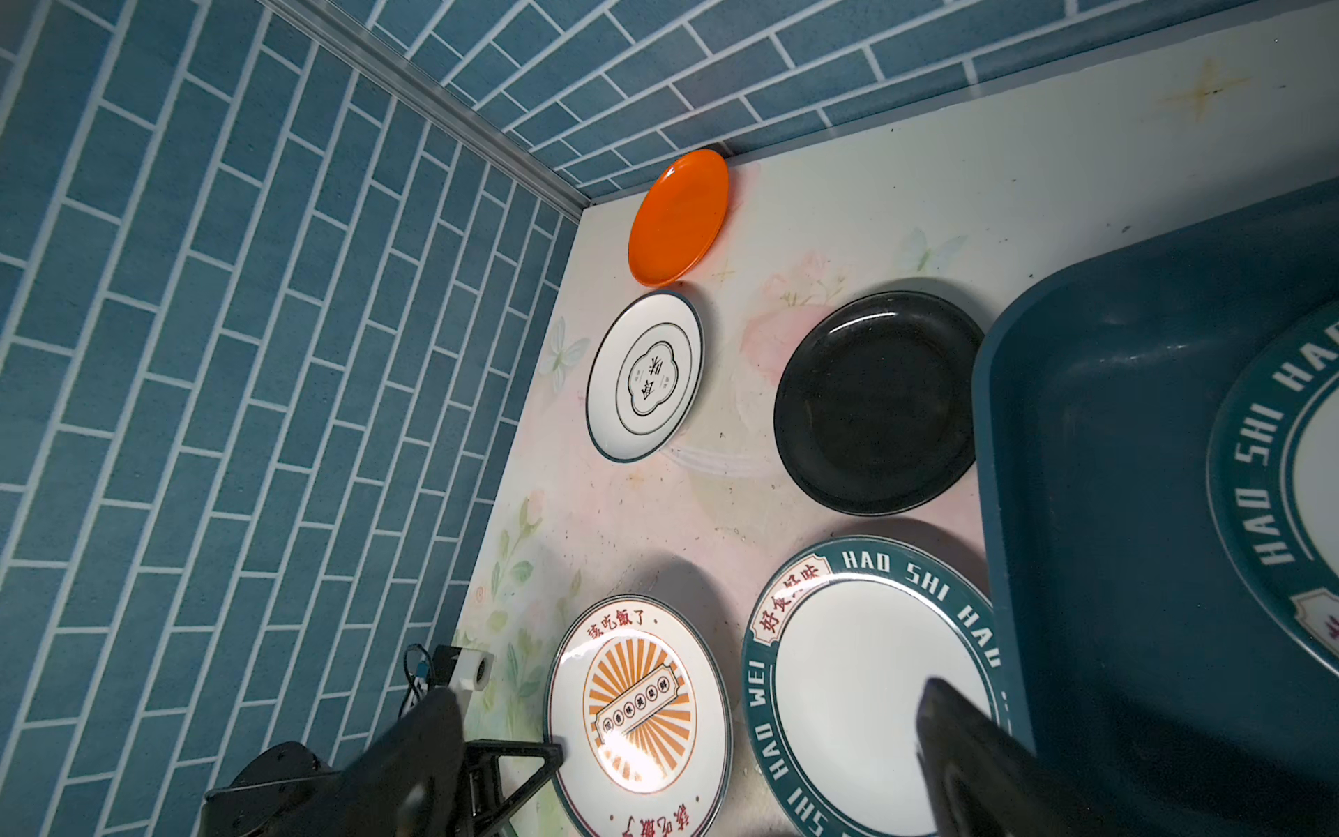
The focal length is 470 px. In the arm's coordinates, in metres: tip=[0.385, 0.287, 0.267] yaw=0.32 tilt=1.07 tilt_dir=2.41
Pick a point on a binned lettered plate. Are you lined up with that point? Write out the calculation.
Binned lettered plate: pixel (634, 704)
Spot straight below the gripper: (968, 667)
Error right in the picture ≈ -0.255 m
Error up in the picture ≈ -0.031 m
Picture right, in the arm's axes = (cos(yaw), sin(yaw)) = (cos(0.32), sin(0.32)) = (0.949, 0.315)
Picture up, in the arm's axes = (-sin(yaw), cos(yaw)) = (-0.315, 0.949)
Move = error right * picture right + error up * picture up = -0.255 * (0.949, 0.315) + (-0.031) * (-0.315, 0.949) = (-0.232, -0.110) m
New position = tip + move = (0.385, 0.287) + (-0.232, -0.110) = (0.153, 0.177) m
Distance to move = sqrt((-0.232)^2 + (-0.110)^2) = 0.257 m
Lined up (within 0.02 m)? 0.257 >= 0.02, so no
